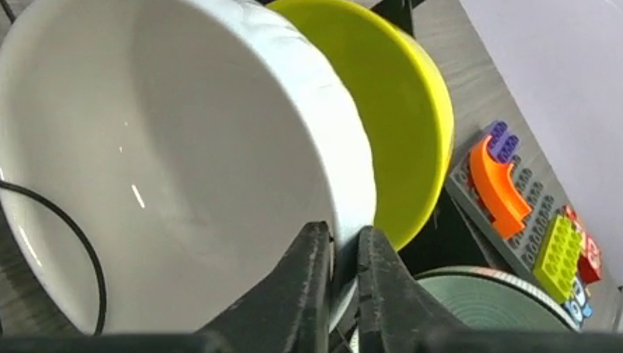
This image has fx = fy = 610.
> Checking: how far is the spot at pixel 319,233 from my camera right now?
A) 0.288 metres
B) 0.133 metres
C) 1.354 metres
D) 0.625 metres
B
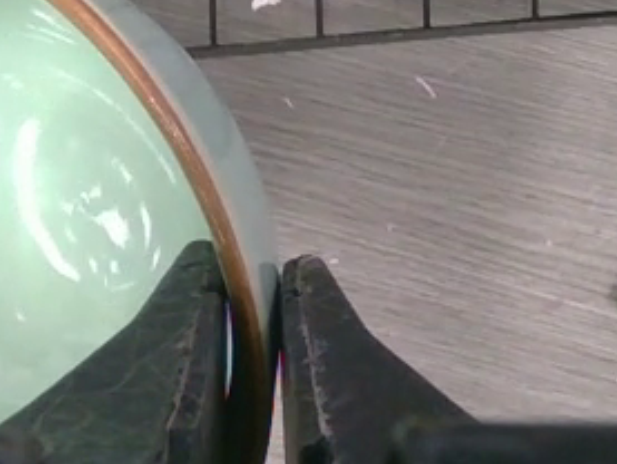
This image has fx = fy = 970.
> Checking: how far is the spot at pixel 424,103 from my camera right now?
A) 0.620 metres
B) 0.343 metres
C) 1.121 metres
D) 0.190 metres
B
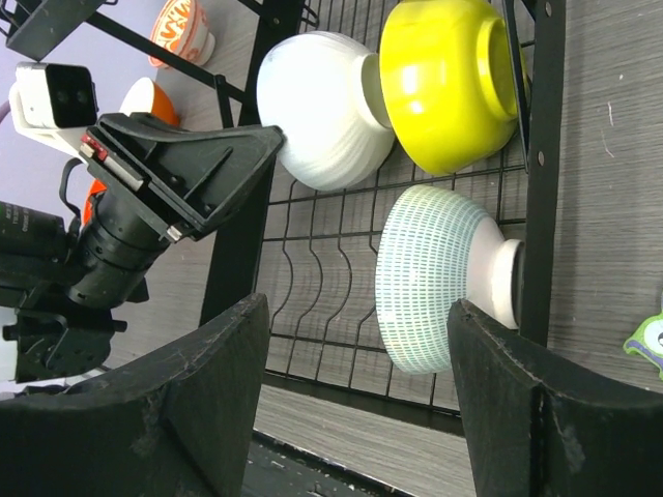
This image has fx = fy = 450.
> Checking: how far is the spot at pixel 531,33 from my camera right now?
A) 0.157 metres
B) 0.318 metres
B
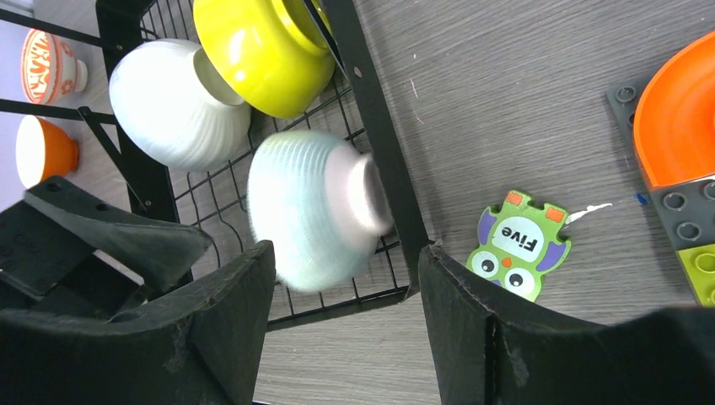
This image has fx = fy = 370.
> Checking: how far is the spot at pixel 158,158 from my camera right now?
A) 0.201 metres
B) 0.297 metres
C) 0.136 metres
B
